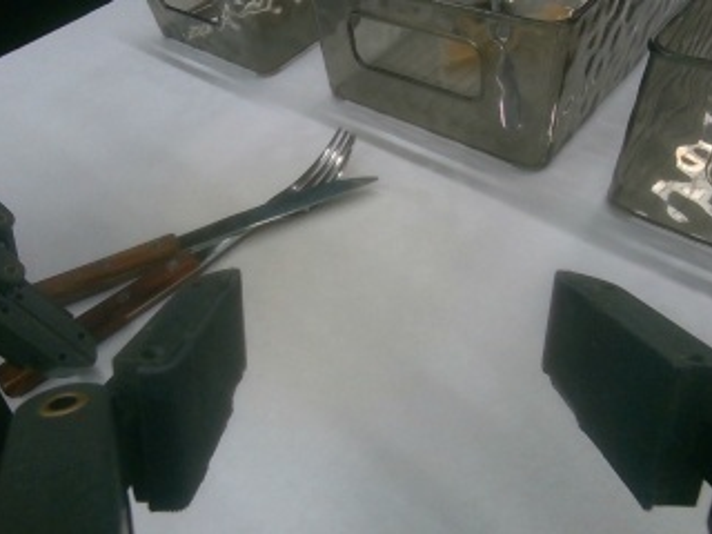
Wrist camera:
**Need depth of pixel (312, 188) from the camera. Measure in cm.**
About 25.4 cm

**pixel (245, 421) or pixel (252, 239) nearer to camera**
Pixel (245, 421)

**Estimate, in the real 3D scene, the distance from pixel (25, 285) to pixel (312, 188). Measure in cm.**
About 13.5 cm

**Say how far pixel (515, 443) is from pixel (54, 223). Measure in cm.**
About 27.1 cm

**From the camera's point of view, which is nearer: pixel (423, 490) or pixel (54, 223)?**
Pixel (423, 490)

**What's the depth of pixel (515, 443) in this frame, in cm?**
About 16.8 cm

